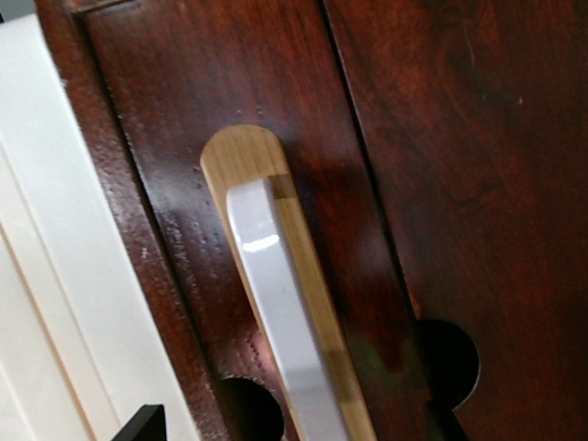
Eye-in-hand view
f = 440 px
> what depth is the spot at <552, 44> at
154 mm
> distance from camera to the spot at <430, 58>?
156 mm
> Compute the depth of the spot at <553, 3> in camera coordinates.
153 mm
> Calculate the distance from the spot at <50, 240> to the spot at <304, 140>.
101 mm
> What's the z-distance of the spot at <304, 140> from the camera?
161 mm
> Camera-to-spot at <494, 3> range?
153 mm
> What's the distance to the spot at <50, 240> from the camera position?
169 mm
